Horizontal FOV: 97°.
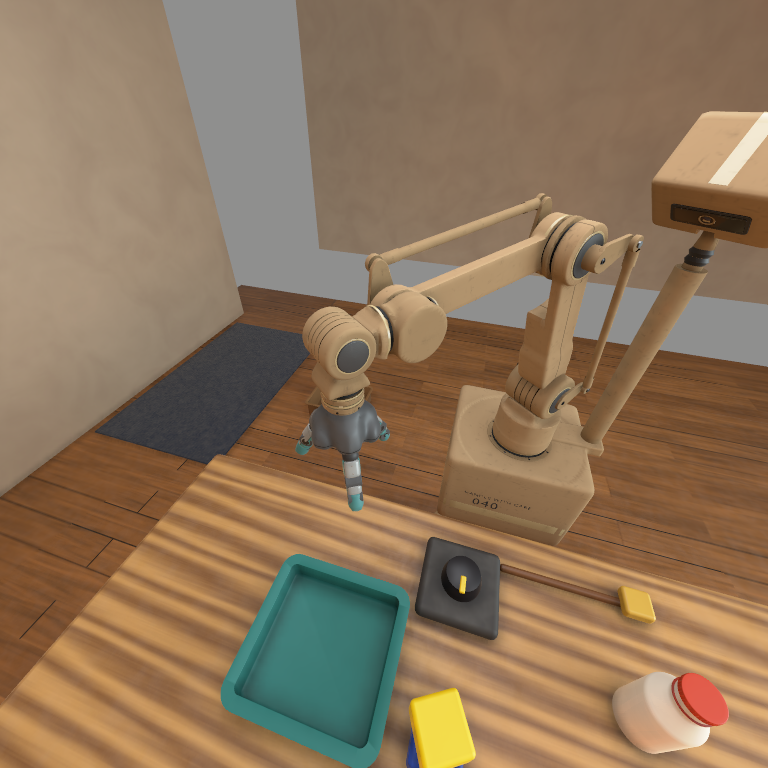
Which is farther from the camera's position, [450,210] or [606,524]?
[450,210]

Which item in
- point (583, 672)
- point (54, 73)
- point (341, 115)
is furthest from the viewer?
point (341, 115)

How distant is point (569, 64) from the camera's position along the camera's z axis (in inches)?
126.64

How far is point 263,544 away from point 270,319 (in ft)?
9.28

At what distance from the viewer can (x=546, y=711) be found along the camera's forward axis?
0.64 metres

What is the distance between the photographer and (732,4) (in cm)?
276.2

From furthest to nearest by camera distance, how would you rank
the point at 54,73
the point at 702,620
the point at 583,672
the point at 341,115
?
the point at 341,115
the point at 54,73
the point at 702,620
the point at 583,672

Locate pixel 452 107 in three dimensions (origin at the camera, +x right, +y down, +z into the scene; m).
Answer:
(0.734, -2.963, 3.647)

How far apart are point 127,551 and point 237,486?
3.618 feet

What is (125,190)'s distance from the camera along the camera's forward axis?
2118mm

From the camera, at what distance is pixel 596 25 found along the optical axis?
302.8 centimetres

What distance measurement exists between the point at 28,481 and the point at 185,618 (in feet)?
6.29

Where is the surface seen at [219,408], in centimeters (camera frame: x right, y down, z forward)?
(-113.6, 16.9, 235.0)

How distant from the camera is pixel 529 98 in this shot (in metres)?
3.44

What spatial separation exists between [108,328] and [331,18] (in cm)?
384.3

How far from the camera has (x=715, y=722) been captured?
488 mm

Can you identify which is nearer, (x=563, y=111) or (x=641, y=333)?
(x=641, y=333)

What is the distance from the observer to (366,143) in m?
4.07

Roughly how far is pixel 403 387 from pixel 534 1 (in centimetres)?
368.0

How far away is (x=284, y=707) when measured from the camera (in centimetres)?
63.5

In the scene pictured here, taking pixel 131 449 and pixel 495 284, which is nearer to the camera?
pixel 495 284

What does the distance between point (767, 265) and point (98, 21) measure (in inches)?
237.23

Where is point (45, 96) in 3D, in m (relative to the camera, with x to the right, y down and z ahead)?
(-1.662, -1.412, 1.671)
